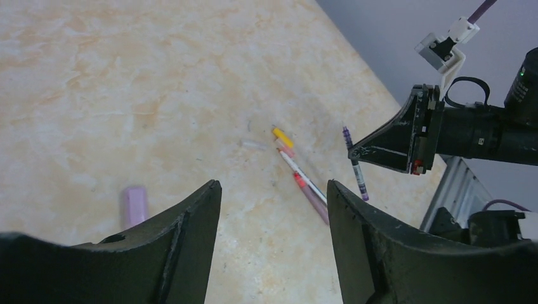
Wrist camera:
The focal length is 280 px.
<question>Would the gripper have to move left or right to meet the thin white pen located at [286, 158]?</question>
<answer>right</answer>
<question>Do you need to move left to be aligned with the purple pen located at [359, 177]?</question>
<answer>No</answer>
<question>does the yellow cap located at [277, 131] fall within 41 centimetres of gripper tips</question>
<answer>Yes</answer>
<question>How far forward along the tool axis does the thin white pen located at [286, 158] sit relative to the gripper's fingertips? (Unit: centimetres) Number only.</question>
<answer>20</answer>
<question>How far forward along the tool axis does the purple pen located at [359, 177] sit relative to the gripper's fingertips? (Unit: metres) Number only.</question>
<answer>0.14</answer>
